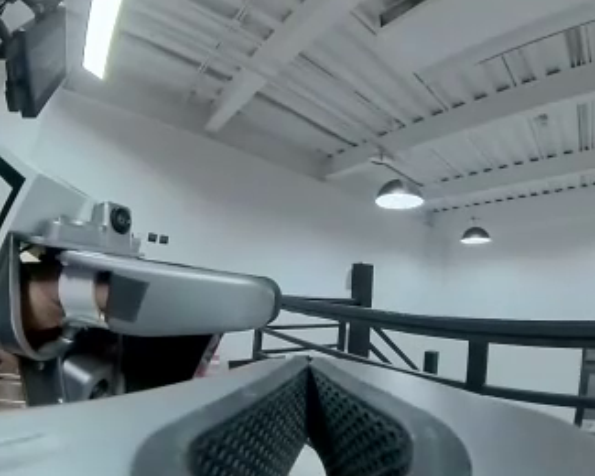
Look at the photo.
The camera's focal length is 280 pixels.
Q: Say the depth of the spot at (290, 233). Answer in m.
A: 3.793
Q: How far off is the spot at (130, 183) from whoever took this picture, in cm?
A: 270.4
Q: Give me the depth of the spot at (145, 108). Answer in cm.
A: 275.4
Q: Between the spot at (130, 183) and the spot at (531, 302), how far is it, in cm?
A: 665.5
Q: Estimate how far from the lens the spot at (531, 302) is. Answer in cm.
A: 421.8
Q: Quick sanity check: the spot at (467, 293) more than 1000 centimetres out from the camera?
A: No
